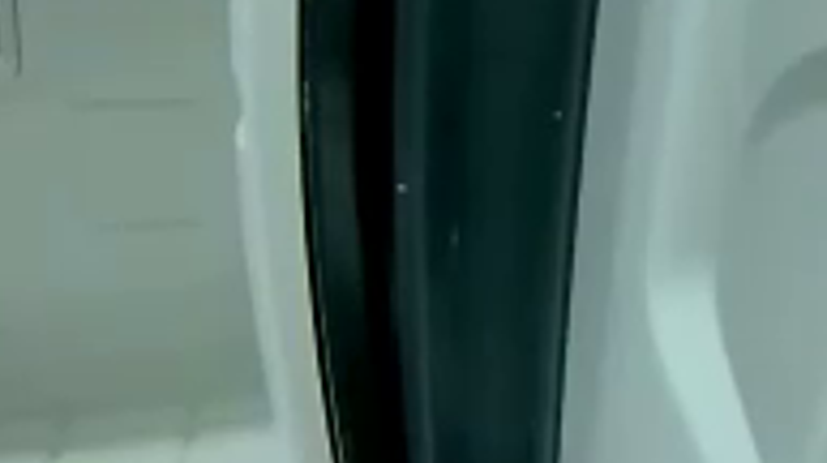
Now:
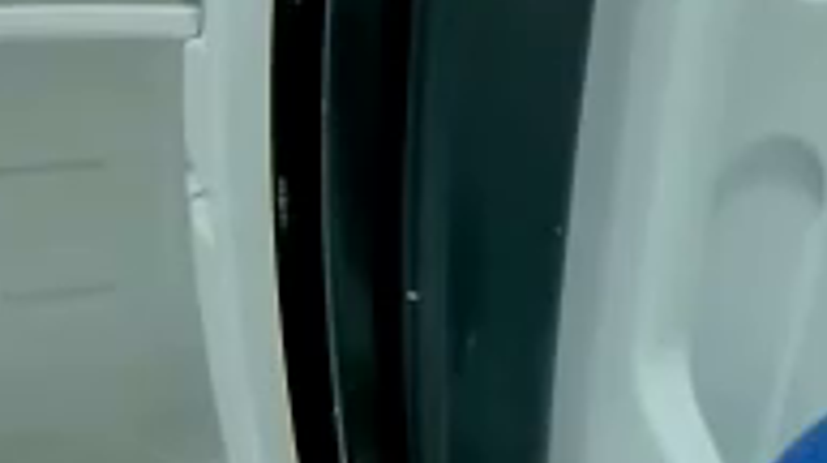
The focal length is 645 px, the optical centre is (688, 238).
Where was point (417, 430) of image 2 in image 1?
[407, 343]
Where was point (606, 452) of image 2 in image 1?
[619, 390]
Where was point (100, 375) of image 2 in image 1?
[182, 306]
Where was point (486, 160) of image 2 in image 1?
[480, 31]
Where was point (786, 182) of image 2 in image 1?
out of view
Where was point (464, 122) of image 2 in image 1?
out of view
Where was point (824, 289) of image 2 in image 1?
out of view
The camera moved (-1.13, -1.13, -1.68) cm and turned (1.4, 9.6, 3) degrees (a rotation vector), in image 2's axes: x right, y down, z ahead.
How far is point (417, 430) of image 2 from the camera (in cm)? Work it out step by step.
Same point in image 1: (407, 343)
Lens distortion: too large to triangulate
Depth ≈ 10.0 cm
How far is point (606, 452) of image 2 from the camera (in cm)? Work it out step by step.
Same point in image 1: (619, 390)
Lens distortion: small
With the camera's turn undone = (619, 390) rotated by (-1.4, -9.6, -3) degrees = (515, 418)
Shift in x = 515 − 606 = -91 px
Pixels from centre = 515 − 688 = -173 px
Depth = (focal length × move right − pixels from centre × move ahead) ÷ shift = (645 × (-1.13) − (-173) × (-1.68)) ÷ (-91) = (-728.85 − 290.64) ÷ (-91) = -1019.49 ÷ (-91) = 11.2 cm
